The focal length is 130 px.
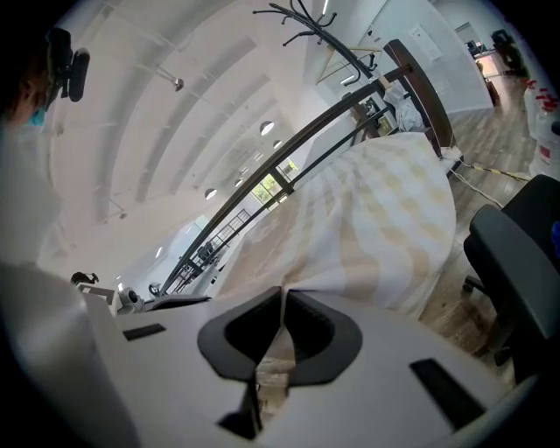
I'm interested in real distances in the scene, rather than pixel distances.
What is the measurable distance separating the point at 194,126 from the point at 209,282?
405.5 centimetres

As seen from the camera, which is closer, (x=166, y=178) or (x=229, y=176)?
(x=166, y=178)

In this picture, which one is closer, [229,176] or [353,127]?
[353,127]

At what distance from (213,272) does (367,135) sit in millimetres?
3020

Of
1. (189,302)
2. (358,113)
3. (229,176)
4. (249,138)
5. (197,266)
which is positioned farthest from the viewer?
(229,176)

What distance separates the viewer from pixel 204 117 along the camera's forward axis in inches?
108.49

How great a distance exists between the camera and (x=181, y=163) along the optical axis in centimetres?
347.0

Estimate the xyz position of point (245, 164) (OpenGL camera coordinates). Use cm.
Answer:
(-177.6, 275.1, -593.1)

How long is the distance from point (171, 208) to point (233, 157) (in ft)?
10.684

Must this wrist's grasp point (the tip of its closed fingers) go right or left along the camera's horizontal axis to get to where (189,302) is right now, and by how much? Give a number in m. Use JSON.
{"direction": "left", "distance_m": 0.128}

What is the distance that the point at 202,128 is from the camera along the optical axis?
301.8 cm

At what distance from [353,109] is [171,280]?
3.957 m

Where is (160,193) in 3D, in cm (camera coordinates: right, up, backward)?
(-427.6, 100.4, -363.1)

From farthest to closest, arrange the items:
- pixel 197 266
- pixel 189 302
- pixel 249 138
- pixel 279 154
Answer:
pixel 249 138 → pixel 197 266 → pixel 279 154 → pixel 189 302

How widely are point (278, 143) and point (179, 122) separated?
417.6cm

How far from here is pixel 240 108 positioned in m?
3.309

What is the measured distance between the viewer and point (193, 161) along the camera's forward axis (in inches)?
150.65

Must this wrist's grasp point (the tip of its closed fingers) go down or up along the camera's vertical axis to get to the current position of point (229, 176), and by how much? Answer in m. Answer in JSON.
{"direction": "up", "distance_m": 2.255}

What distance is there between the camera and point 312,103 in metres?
2.843

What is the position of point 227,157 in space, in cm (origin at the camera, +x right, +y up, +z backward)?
(-231.7, 269.4, -498.8)

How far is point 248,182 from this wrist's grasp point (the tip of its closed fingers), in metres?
0.903

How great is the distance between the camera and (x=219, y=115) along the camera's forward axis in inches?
119.34

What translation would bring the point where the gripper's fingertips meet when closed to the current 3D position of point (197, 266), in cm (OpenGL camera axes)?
(-99.5, -46.5, -125.6)

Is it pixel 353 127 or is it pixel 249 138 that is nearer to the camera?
pixel 353 127

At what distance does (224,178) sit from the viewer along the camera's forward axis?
5721 mm

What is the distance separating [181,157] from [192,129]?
1.021m

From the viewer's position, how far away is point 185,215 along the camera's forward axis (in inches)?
171.08
